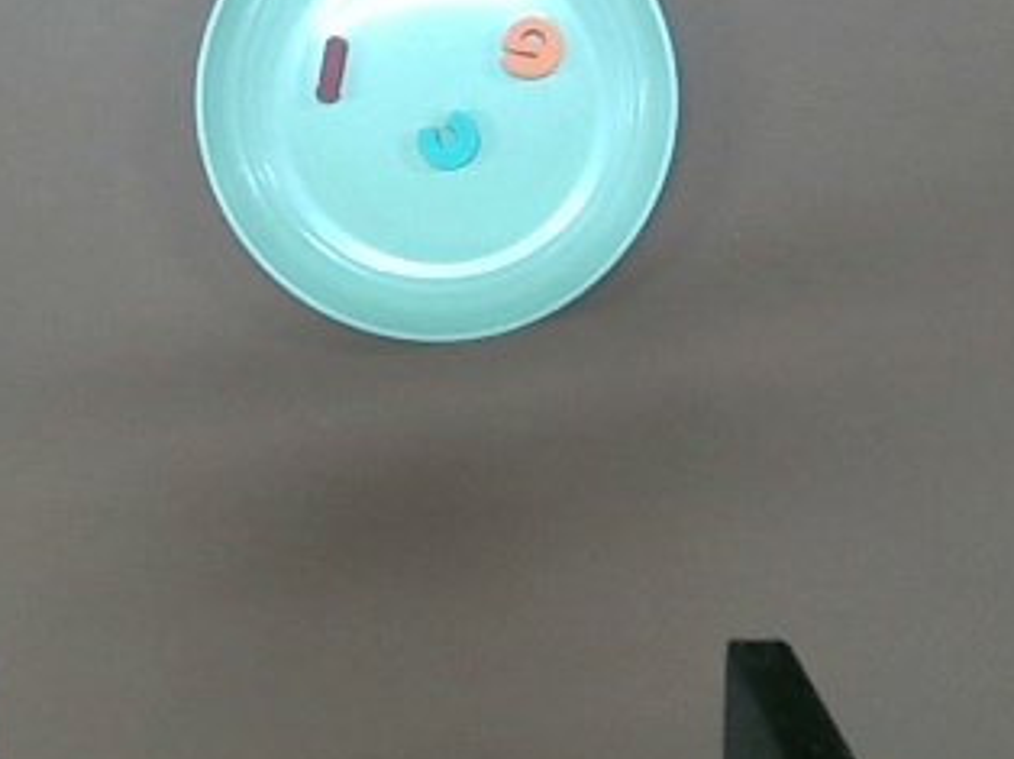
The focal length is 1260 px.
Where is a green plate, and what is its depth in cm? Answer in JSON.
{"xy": [431, 259], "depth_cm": 53.5}
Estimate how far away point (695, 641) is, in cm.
56.2
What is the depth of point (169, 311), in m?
0.547
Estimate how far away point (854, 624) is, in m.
0.561
